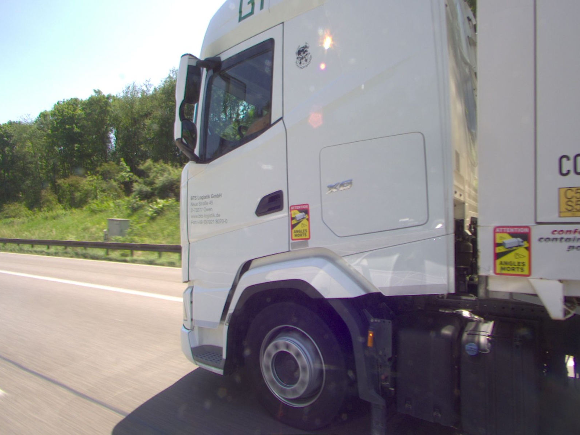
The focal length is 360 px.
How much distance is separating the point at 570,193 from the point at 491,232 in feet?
1.28

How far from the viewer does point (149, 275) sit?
10.9 metres

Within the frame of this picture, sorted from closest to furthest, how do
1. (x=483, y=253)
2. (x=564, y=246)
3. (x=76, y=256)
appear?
(x=564, y=246), (x=483, y=253), (x=76, y=256)

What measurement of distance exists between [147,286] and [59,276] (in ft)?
12.3

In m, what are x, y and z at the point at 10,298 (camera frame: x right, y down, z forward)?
(-5.72, 1.61, 7.43)

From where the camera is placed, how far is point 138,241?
18887mm

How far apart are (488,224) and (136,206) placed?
24764mm

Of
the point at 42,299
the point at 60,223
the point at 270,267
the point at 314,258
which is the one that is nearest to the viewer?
the point at 314,258

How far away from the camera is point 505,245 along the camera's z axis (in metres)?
1.89

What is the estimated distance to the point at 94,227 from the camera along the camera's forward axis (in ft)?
74.9

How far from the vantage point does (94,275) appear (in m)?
10.9

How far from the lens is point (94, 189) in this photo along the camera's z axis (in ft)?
116

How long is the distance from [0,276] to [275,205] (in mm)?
11886

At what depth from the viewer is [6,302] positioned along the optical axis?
23.4ft

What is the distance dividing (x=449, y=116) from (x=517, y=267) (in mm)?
889

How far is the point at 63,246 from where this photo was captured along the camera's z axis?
2033 centimetres

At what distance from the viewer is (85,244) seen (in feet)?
59.5

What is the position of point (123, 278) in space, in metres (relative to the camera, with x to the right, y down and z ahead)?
(-4.73, 1.66, 10.21)

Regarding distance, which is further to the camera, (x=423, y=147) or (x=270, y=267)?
(x=270, y=267)

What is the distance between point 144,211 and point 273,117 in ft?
73.5

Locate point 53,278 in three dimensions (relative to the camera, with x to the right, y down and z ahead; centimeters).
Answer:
(-670, 167, 1027)

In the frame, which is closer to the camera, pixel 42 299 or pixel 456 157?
pixel 456 157

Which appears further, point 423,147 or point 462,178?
point 423,147
